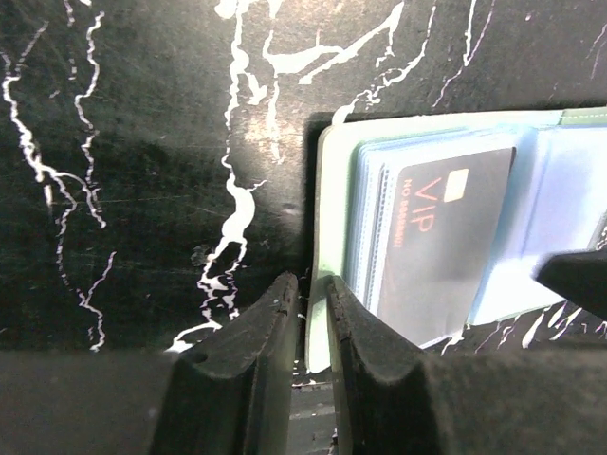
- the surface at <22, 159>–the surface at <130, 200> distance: 3 centimeters
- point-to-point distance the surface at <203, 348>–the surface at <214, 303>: 6 centimeters
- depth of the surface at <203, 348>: 8 centimeters
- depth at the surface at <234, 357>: 7 centimeters
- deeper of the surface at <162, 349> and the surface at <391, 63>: the surface at <162, 349>
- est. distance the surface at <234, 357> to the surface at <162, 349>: 8 centimeters
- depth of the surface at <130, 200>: 12 centimeters
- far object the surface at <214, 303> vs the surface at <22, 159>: the surface at <214, 303>
